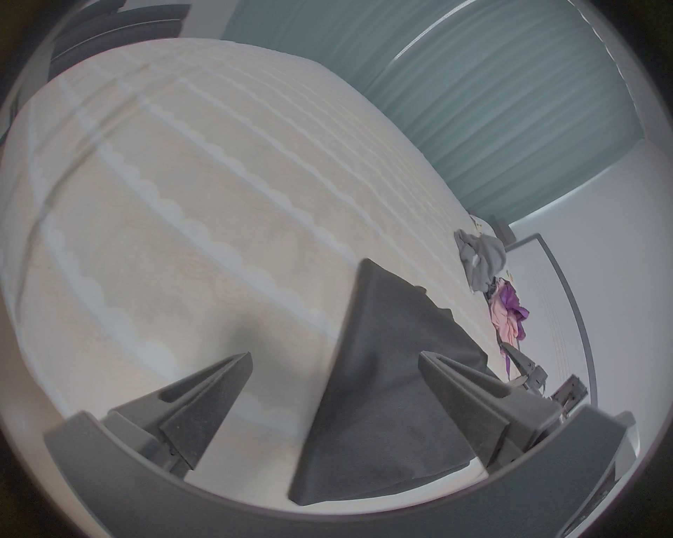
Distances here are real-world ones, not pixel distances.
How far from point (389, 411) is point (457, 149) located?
1.671 m

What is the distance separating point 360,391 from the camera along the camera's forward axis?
0.390ft

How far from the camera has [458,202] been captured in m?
0.975

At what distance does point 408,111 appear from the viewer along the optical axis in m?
1.010

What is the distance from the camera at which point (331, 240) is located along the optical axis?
18.0 cm

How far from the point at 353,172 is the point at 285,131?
0.119 m

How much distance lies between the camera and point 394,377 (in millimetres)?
138

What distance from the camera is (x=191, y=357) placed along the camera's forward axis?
0.080 meters

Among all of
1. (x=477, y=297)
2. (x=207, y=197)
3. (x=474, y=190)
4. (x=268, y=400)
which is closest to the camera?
(x=268, y=400)

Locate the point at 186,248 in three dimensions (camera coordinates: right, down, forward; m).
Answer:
(-0.098, -0.014, 0.099)

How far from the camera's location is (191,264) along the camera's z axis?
3.85 inches

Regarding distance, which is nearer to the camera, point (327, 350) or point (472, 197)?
point (327, 350)

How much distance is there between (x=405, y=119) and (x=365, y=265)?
1501 mm

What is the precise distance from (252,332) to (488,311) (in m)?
0.709

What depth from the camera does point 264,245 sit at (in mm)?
135

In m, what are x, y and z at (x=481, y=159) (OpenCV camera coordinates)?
(1.141, -0.859, 1.049)

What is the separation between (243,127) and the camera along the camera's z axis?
6.60 inches

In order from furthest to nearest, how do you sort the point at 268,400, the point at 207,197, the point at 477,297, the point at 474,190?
the point at 474,190
the point at 477,297
the point at 207,197
the point at 268,400

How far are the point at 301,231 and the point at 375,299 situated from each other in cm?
9.3

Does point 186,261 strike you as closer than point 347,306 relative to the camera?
Yes

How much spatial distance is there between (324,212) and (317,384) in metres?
0.159

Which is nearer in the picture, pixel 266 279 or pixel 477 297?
pixel 266 279

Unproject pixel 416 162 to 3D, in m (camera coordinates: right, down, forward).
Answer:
(0.334, -0.444, 0.653)
